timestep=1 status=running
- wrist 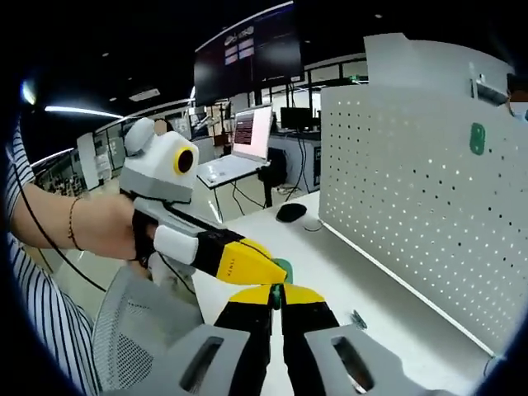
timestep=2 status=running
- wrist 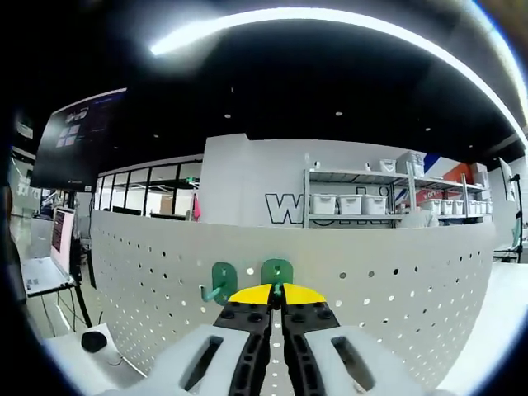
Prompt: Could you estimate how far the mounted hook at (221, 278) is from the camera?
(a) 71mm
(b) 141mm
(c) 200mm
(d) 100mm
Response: (b)

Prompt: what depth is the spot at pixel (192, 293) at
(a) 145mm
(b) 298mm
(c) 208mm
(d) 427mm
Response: (a)

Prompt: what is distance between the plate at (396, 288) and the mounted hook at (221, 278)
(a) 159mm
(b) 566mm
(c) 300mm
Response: (a)

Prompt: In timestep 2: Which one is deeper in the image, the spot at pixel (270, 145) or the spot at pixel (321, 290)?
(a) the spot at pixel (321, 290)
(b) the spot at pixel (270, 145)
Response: (b)

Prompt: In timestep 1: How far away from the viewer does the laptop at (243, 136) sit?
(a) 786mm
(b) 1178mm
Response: (a)

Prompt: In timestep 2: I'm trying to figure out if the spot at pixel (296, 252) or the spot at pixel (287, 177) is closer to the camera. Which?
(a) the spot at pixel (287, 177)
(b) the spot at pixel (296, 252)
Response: (b)

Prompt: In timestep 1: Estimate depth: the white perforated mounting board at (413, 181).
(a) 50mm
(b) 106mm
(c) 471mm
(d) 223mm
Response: (d)

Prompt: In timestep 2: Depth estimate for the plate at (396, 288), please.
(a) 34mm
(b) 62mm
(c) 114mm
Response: (c)

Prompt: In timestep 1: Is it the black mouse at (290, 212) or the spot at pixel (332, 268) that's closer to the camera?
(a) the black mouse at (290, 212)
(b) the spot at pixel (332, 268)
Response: (b)

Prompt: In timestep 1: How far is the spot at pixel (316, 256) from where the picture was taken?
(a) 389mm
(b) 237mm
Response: (a)

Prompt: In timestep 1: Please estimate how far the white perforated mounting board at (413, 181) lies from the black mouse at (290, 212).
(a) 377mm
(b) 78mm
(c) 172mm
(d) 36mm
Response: (a)

